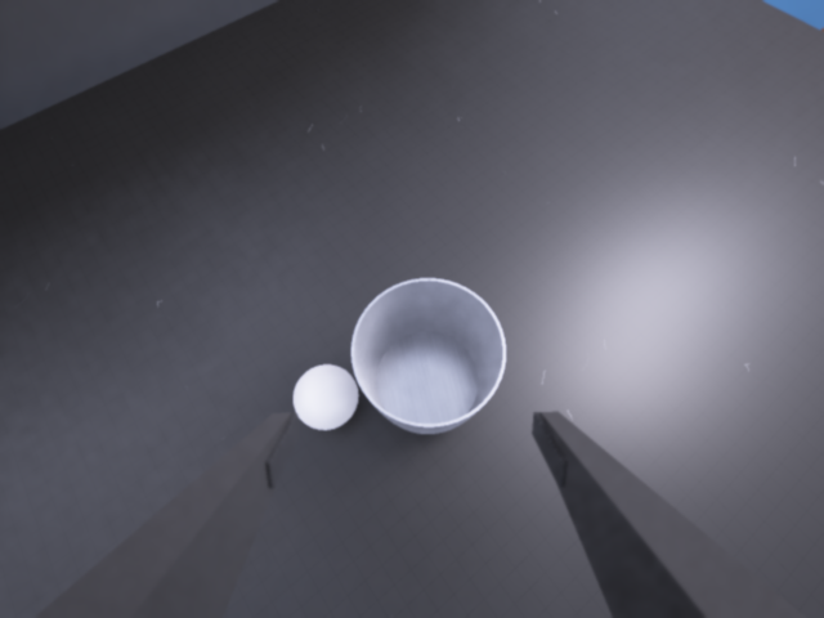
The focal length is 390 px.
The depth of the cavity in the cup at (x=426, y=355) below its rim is 73 millimeters.
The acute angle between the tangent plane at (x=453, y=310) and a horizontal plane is 88 deg.
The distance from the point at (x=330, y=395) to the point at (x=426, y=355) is 75 millimeters.
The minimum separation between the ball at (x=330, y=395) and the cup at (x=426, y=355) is 8 millimeters.
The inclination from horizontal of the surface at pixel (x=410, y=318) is 86 deg.
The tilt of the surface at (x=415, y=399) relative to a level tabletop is 0 deg.
